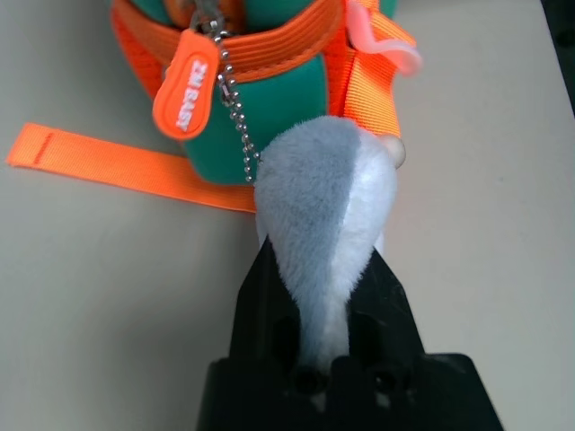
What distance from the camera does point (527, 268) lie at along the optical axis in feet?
0.58

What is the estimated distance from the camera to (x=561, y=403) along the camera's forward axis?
0.15 m

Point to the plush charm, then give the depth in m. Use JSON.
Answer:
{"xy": [328, 202], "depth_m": 0.087}

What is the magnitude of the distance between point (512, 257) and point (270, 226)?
5.82 inches

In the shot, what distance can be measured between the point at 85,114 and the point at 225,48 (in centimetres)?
13.0

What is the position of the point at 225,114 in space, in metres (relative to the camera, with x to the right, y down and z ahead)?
(-0.021, -0.035, 0.120)

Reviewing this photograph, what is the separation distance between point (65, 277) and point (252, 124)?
0.11 metres

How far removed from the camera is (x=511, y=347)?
161 millimetres

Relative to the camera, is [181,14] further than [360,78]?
No

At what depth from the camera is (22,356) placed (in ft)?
0.46

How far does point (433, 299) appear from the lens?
0.544 feet

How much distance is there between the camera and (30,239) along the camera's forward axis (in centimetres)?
15.7

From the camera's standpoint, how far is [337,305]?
77 mm

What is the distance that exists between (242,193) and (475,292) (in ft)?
0.41

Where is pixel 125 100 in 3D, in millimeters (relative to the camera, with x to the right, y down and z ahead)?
(-91, -65, 196)

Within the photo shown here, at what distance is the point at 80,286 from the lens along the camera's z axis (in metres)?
0.15

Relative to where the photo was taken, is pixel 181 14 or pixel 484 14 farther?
pixel 484 14

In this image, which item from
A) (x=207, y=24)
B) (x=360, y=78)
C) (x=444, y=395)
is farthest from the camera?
(x=360, y=78)
